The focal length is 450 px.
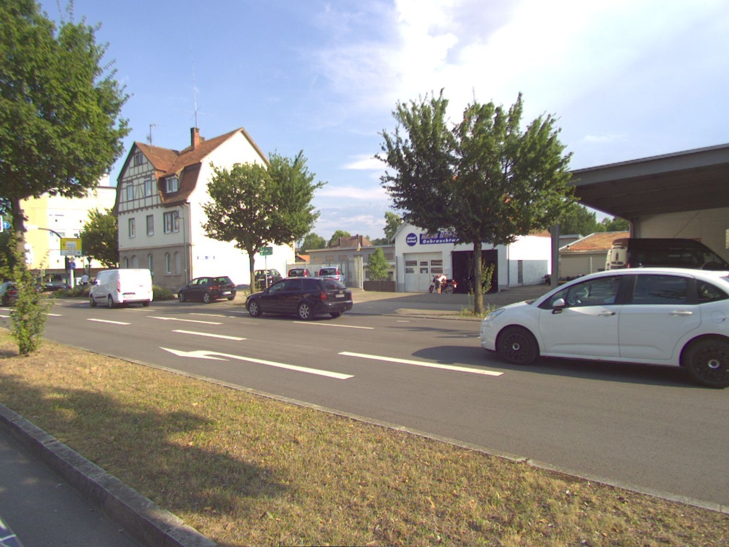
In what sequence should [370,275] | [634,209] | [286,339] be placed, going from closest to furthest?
[286,339] < [634,209] < [370,275]

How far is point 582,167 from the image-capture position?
16.6 meters

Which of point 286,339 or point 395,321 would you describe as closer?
point 286,339

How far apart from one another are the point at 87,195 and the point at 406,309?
12883 millimetres

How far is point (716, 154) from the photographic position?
14.7m

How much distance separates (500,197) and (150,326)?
11859 millimetres

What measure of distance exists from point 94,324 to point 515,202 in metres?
14.3

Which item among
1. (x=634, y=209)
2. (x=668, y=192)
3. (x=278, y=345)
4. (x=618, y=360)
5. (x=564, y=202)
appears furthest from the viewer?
(x=634, y=209)

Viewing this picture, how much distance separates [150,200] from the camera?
34155 mm

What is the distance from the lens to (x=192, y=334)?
38.1ft

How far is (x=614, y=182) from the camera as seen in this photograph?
65.1 feet

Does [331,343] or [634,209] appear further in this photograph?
[634,209]

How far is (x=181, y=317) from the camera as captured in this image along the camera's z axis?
17.1 metres

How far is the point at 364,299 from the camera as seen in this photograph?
14.6 metres

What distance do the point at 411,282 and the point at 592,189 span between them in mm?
14843

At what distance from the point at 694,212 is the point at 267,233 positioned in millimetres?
27987

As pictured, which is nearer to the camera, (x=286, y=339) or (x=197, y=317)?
(x=286, y=339)

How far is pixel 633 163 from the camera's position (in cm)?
1614

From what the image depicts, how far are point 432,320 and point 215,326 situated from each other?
6812 millimetres

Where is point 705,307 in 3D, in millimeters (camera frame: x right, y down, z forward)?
(4300, 424, 6112)

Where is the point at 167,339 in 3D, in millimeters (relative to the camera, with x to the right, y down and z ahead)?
(-4815, 1561, 10773)

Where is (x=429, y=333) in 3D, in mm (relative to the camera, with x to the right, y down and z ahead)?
(1632, 1476, 11634)

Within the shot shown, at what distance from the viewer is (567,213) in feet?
48.7
